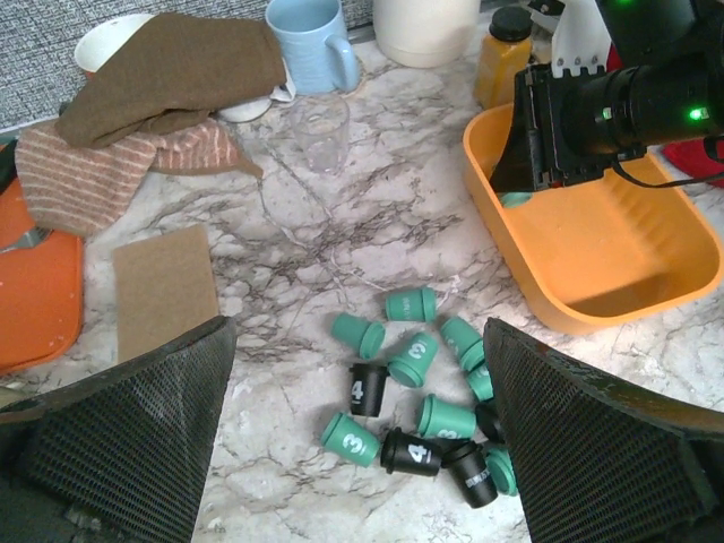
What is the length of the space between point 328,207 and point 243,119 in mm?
172

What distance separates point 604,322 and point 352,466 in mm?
232

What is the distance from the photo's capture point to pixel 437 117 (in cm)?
53.9

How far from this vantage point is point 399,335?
414 millimetres

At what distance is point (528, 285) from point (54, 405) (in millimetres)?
366

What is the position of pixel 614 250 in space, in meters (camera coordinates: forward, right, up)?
(0.439, 0.253, 0.023)

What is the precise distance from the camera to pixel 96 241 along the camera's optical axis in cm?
48.5

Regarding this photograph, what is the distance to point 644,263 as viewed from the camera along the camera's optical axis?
0.431m

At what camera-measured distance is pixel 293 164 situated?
0.518m

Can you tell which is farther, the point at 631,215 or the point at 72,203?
the point at 72,203

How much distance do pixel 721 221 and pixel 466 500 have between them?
0.385 m

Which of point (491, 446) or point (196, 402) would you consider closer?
point (196, 402)

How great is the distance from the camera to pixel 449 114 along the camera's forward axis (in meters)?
0.540

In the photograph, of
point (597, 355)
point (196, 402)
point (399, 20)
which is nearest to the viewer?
point (196, 402)

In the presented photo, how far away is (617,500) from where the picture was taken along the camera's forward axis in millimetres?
73

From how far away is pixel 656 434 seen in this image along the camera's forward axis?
6.3cm

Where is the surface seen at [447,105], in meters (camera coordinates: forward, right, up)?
(0.547, 0.106, 0.207)
